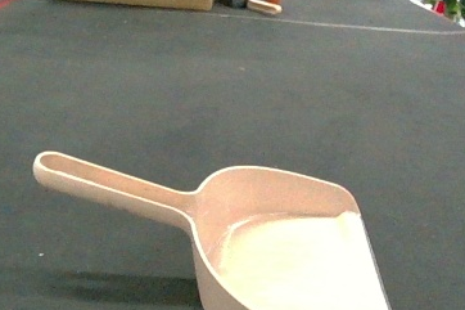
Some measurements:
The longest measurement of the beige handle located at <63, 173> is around 0.121 meters.
